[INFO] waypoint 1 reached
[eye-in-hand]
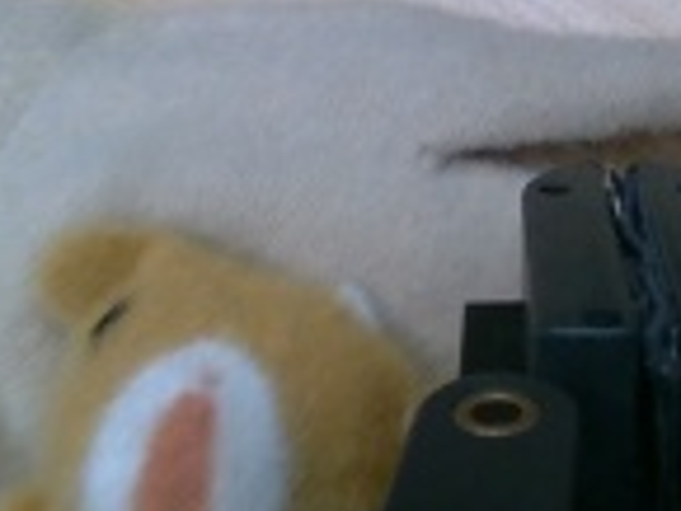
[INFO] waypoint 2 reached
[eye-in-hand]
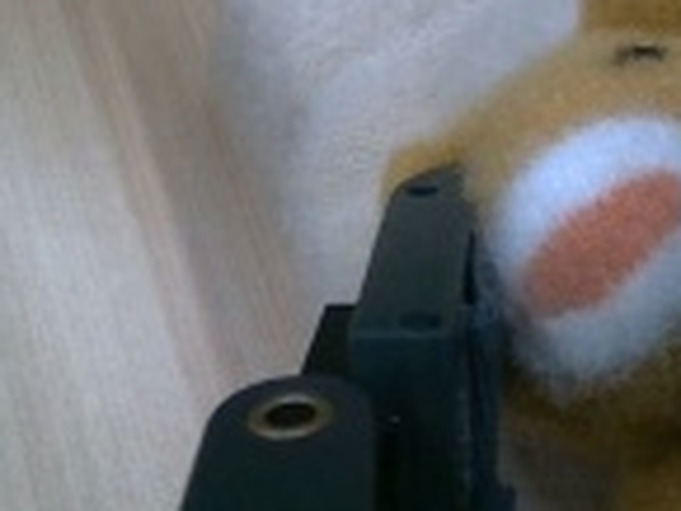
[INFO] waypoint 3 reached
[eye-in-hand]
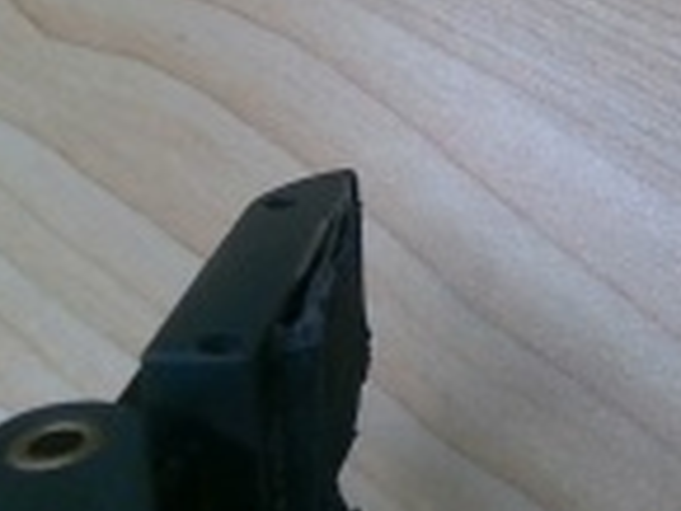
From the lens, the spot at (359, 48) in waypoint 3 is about 0.150 metres away.
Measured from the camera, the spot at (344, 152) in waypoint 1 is 0.123 metres away.
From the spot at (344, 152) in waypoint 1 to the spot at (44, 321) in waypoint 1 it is 0.037 metres.
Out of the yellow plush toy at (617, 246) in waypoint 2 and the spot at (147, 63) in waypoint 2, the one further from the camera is the spot at (147, 63) in waypoint 2.
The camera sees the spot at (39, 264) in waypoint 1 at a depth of 0.122 metres.
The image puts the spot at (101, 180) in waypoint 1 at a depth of 0.125 metres.
